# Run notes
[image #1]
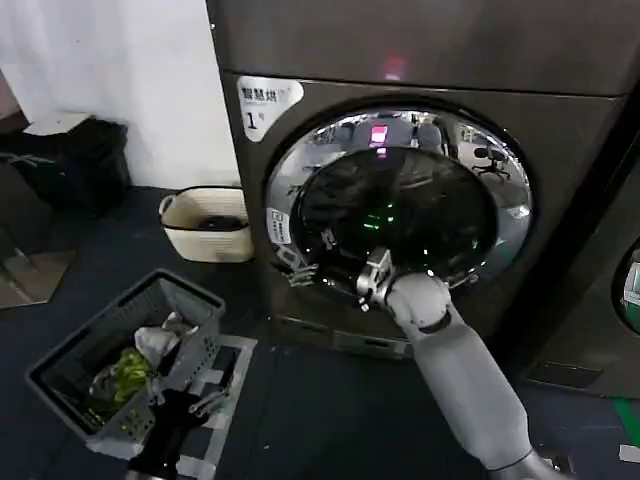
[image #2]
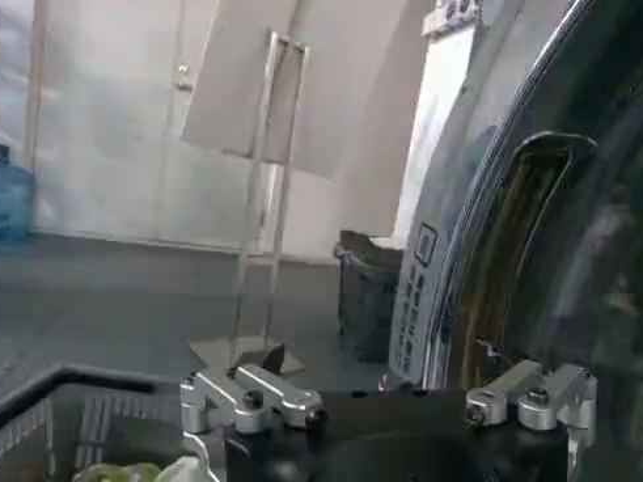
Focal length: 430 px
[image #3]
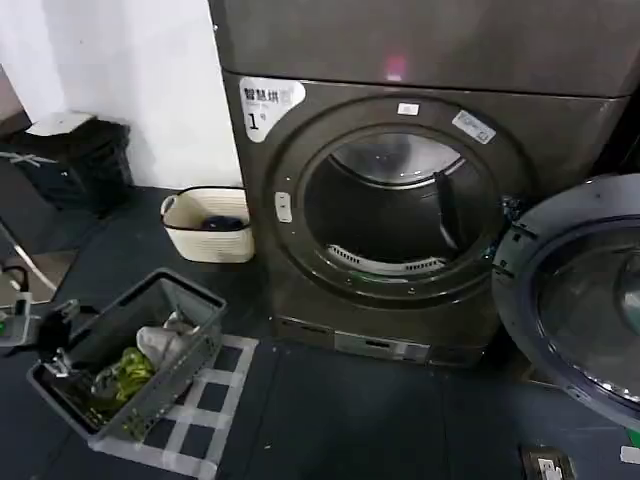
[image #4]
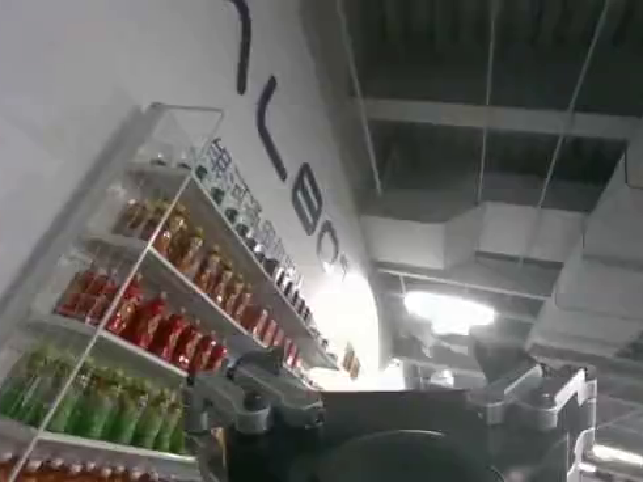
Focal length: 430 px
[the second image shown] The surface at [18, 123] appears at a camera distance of 2.04 meters.
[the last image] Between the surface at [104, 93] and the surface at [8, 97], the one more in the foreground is the surface at [8, 97].
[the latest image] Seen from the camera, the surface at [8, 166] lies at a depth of 1.34 meters.
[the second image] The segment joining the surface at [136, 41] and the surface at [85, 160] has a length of 0.62 meters.
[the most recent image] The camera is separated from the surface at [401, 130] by 3.78 meters.
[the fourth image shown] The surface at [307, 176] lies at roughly 3.10 meters from the camera.
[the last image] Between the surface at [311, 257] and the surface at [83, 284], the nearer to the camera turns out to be the surface at [83, 284].
